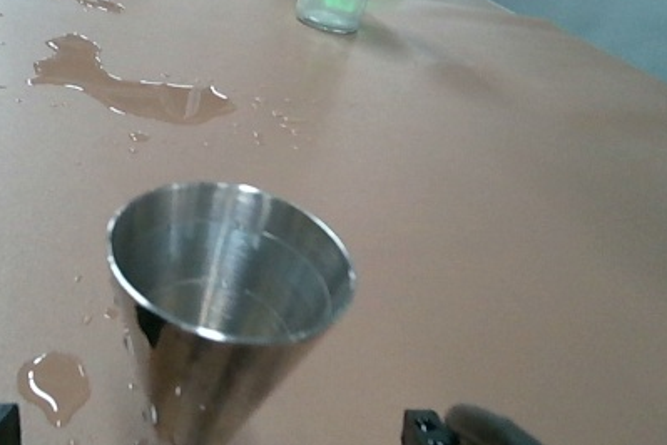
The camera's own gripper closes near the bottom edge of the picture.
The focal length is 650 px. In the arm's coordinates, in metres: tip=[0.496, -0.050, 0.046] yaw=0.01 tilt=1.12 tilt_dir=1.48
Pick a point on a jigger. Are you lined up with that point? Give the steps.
Jigger: at (223, 357)
Spot straight below the gripper: (211, 441)
Offset right in the image ≈ -0.005 m
Offset up in the image ≈ -0.028 m (measured in the arm's xy plane; from this camera angle, the point appears above the landing spot)
Image right, in the arm's axes = (cos(yaw), sin(yaw)) = (cos(0.01), sin(0.01)) = (1.000, 0.010)
Image up, in the arm's axes = (-sin(yaw), cos(yaw)) = (-0.010, 1.000)
Move = offset right × image right + offset up × image up = -0.005 × (1.000, 0.010) + (-0.028) × (-0.010, 1.000) = (-0.005, -0.028) m
Target = tip + move = (0.496, -0.050) + (-0.005, -0.028) = (0.491, -0.078) m
Distance to move = √((-0.005)² + (-0.028)²) = 0.028 m
Lined up (within 0.02 m)? 0.028 ≥ 0.02, so no
